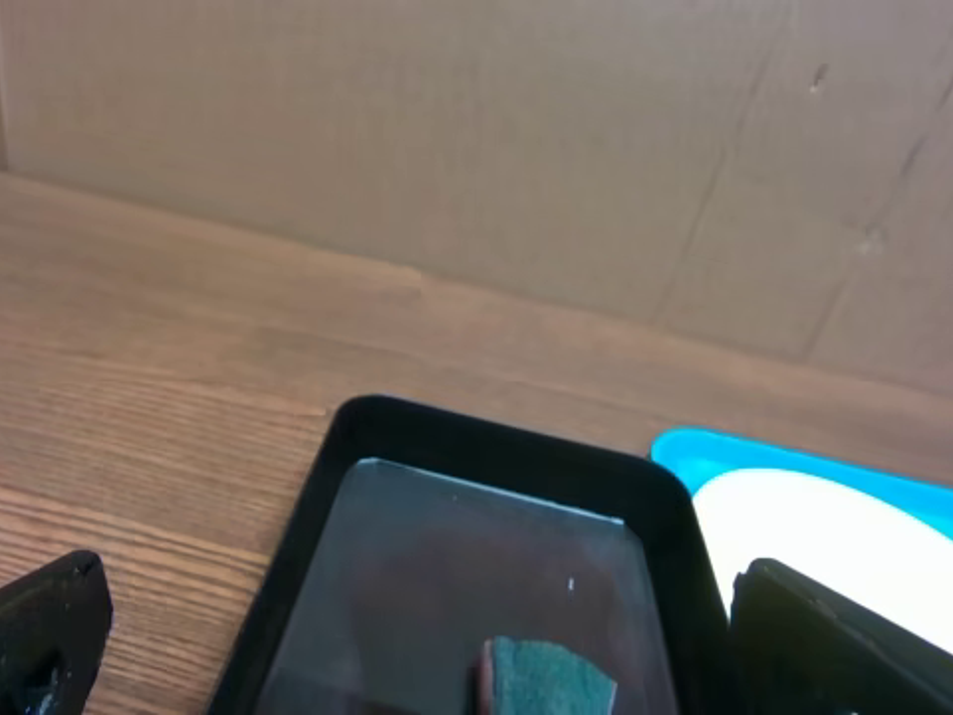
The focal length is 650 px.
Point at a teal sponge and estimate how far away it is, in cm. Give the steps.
Location: (537, 682)
Edges: (479, 676), (606, 676)
Span in pixels = 606 − 479 = 127 px
True span ≈ 4.9 cm
Distance from the camera = focal length × true span ÷ span in pixels = 650 × 4.9 ÷ 127 = 25.1 cm
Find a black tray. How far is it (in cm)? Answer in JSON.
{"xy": [457, 545], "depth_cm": 32.6}
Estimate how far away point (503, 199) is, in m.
0.585
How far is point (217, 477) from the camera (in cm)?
33.8
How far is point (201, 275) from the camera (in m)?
0.530
